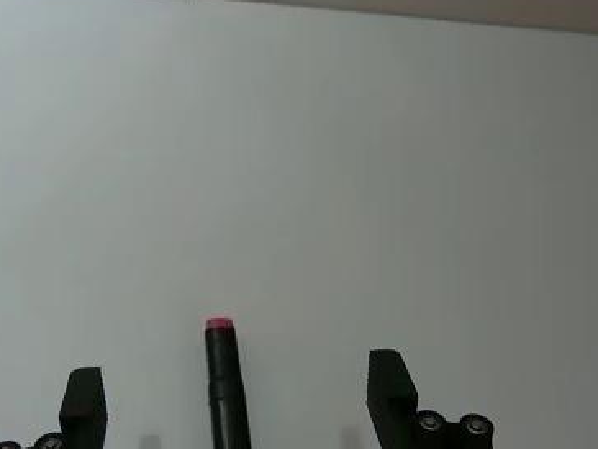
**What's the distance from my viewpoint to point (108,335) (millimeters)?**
roughly 297 millimeters

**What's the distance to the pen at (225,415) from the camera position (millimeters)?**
roughly 277 millimeters

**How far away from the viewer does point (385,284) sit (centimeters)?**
roughly 34.5 centimeters

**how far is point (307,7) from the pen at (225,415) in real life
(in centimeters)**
roughly 27.1 centimeters

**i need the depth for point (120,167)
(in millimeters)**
roughly 337 millimeters

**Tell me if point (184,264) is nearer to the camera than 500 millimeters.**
yes

